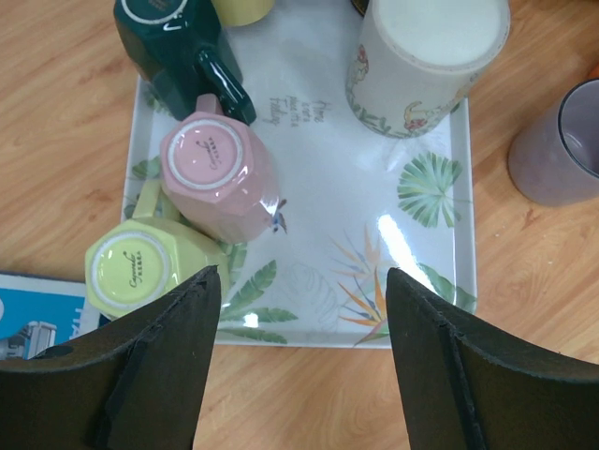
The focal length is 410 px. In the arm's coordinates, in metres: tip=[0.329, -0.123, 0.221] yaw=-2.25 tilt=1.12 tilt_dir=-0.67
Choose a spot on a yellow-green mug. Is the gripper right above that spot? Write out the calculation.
Yellow-green mug: pixel (148, 255)
Where the gripper would land: (302, 304)
Offset right in the picture ≈ -0.095 m
Offset up in the picture ≈ 0.022 m
Picture right, in the arm's axes = (cos(yaw), sin(yaw)) = (cos(-2.25), sin(-2.25)) = (-0.628, -0.778)
Picture up, in the arm's axes = (-sin(yaw), cos(yaw)) = (0.778, -0.628)
Move = offset right · picture right + offset up · picture up = -0.095 · (-0.628, -0.778) + 0.022 · (0.778, -0.628) = (0.077, 0.060) m
Goal = tip + move = (0.329, -0.123) + (0.077, 0.060) = (0.406, -0.063) m
Distance to move = √(0.077² + 0.060²) = 0.098 m
Lined up (within 0.02 m)? 0.098 ≥ 0.02, so no
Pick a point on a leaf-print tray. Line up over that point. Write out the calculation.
Leaf-print tray: pixel (376, 189)
Where the gripper would land: (302, 304)
Offset right in the picture ≈ 0.066 m
Offset up in the picture ≈ 0.105 m
Picture right, in the arm's axes = (cos(yaw), sin(yaw)) = (cos(-2.25), sin(-2.25)) = (-0.628, -0.778)
Picture up, in the arm's axes = (-sin(yaw), cos(yaw)) = (0.778, -0.628)
Move = offset right · picture right + offset up · picture up = 0.066 · (-0.628, -0.778) + 0.105 · (0.778, -0.628) = (0.040, -0.117) m
Goal = tip + move = (0.329, -0.123) + (0.040, -0.117) = (0.369, -0.240) m
Distance to move = √(0.040² + (-0.117)²) = 0.124 m
Lined up before moving (within 0.02 m)? 0.124 ≥ 0.02, so no
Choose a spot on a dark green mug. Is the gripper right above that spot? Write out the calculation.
Dark green mug: pixel (178, 49)
Where the gripper would land: (302, 304)
Offset right in the picture ≈ -0.092 m
Offset up in the picture ≈ 0.173 m
Picture right, in the arm's axes = (cos(yaw), sin(yaw)) = (cos(-2.25), sin(-2.25)) = (-0.628, -0.778)
Picture up, in the arm's axes = (-sin(yaw), cos(yaw)) = (0.778, -0.628)
Move = offset right · picture right + offset up · picture up = -0.092 · (-0.628, -0.778) + 0.173 · (0.778, -0.628) = (0.192, -0.037) m
Goal = tip + move = (0.329, -0.123) + (0.192, -0.037) = (0.521, -0.160) m
Distance to move = √(0.192² + (-0.037)²) = 0.196 m
Lined up (within 0.02 m)? 0.196 ≥ 0.02, so no
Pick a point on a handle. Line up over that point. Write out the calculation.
Handle: pixel (233, 97)
Where the gripper would land: (302, 304)
Offset right in the picture ≈ -0.057 m
Offset up in the picture ≈ 0.157 m
Picture right, in the arm's axes = (cos(yaw), sin(yaw)) = (cos(-2.25), sin(-2.25)) = (-0.628, -0.778)
Picture up, in the arm's axes = (-sin(yaw), cos(yaw)) = (0.778, -0.628)
Move = offset right · picture right + offset up · picture up = -0.057 · (-0.628, -0.778) + 0.157 · (0.778, -0.628) = (0.158, -0.054) m
Goal = tip + move = (0.329, -0.123) + (0.158, -0.054) = (0.487, -0.177) m
Distance to move = √(0.158² + (-0.054)²) = 0.167 m
Lined up before moving (within 0.02 m)? 0.167 ≥ 0.02, so no
